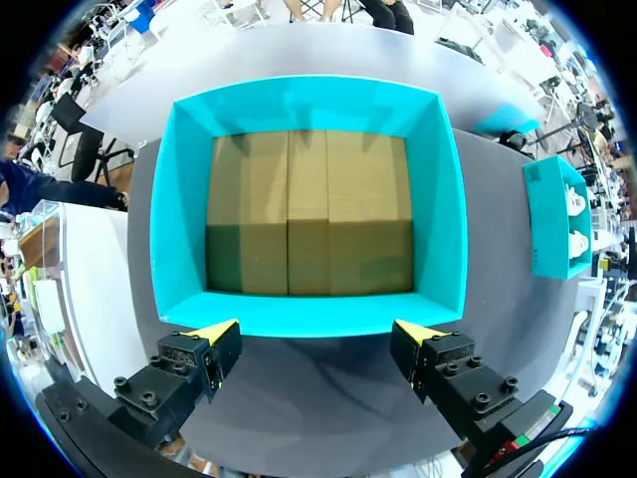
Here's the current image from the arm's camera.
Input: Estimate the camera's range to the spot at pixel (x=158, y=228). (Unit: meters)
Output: Maybe 0.20m.
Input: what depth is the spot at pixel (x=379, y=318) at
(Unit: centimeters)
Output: 23cm.
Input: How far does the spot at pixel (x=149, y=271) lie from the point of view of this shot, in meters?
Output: 0.33m from the camera.
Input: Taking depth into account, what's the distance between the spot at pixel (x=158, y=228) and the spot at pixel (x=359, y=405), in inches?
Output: Best guess: 19in.
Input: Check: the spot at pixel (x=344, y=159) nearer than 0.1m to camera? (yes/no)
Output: No
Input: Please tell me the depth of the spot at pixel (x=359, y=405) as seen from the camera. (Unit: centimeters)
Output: Depth: 34cm.
